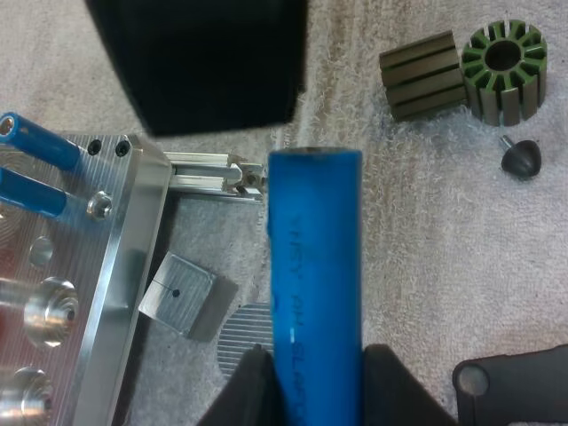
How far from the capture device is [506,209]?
28.7cm

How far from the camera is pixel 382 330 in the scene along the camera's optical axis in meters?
0.295

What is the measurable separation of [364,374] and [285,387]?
13 millimetres

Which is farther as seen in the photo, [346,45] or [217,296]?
[346,45]

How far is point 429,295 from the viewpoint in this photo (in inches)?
11.44

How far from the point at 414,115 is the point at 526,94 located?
6.1 centimetres

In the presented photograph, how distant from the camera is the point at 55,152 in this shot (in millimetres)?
324

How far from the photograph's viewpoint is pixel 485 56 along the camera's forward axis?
273 millimetres

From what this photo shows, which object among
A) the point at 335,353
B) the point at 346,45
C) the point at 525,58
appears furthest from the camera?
the point at 346,45

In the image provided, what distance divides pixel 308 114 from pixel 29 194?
0.173 meters

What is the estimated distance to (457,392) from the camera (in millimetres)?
265

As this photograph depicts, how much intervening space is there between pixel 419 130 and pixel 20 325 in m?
0.261

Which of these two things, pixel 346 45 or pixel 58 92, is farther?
pixel 58 92

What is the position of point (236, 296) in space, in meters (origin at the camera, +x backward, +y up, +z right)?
(-0.335, -0.046, -0.036)

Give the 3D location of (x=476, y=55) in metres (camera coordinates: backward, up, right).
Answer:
(-0.276, 0.085, 0.092)

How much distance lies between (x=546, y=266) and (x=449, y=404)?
8.4cm

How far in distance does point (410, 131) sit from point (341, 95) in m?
0.053

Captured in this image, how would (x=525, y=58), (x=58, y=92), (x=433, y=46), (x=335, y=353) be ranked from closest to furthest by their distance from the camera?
(x=335, y=353)
(x=525, y=58)
(x=433, y=46)
(x=58, y=92)

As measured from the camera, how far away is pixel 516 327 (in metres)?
0.270

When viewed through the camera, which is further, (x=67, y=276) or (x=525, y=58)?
(x=67, y=276)

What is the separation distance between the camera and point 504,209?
287 mm

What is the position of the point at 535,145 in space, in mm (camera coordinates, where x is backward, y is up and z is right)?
(-279, 39, 123)

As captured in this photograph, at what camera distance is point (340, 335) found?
88 millimetres
